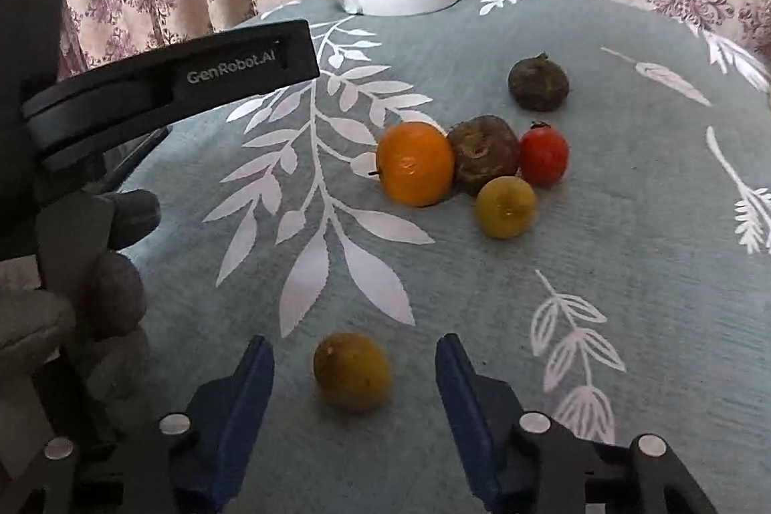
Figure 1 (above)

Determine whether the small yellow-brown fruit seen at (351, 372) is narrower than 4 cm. Yep.
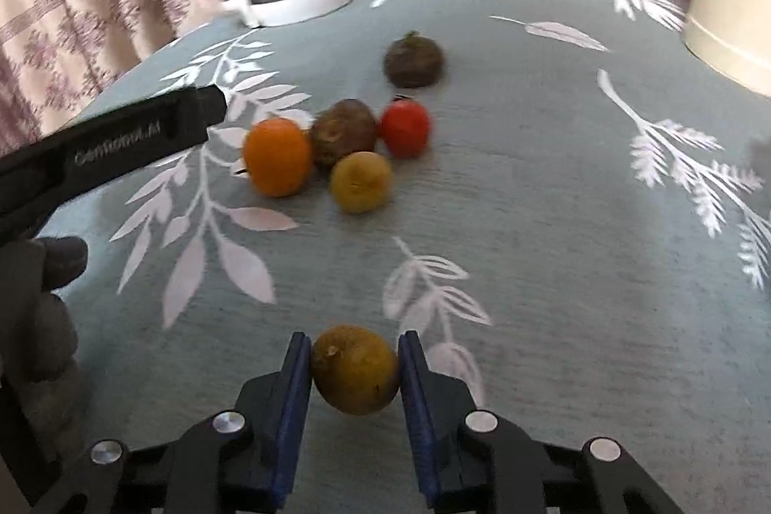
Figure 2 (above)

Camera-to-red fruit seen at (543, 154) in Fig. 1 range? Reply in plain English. The z-distance from the camera to the red fruit seen at (543, 154) in Fig. 1 is 18.3 cm.
